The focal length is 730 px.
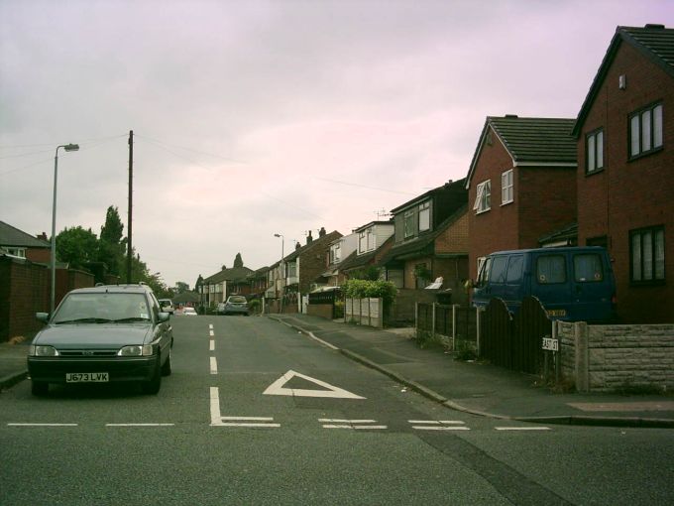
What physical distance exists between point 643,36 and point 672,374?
10.5 meters

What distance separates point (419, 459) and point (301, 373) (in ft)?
26.5

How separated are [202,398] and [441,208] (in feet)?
93.4

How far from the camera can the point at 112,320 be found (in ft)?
38.9

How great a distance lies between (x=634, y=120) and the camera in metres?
18.4

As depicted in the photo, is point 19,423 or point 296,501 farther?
point 19,423

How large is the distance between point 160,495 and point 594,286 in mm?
11979

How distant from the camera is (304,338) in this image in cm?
2608

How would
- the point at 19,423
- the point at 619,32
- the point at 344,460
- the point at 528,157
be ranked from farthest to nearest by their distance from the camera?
the point at 528,157 → the point at 619,32 → the point at 19,423 → the point at 344,460

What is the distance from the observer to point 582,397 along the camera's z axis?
1130cm

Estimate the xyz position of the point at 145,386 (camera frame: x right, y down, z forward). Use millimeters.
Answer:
(-2980, 2071, 11281)

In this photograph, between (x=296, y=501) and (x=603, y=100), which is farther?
(x=603, y=100)

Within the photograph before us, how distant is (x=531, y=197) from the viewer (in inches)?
993

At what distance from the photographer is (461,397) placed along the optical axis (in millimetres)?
11891

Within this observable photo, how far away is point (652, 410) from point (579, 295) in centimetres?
551

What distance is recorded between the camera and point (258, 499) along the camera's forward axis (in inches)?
219

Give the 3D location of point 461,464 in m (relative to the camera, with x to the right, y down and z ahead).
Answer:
(1.18, 2.01, 6.91)

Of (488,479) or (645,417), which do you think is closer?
(488,479)

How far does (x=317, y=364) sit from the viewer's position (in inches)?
674

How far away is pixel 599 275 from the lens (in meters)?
15.5

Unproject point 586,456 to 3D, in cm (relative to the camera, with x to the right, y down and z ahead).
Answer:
(249, 203, 725)

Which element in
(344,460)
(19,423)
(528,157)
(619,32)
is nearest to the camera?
(344,460)

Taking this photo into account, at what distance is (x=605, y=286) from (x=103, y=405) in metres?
10.4
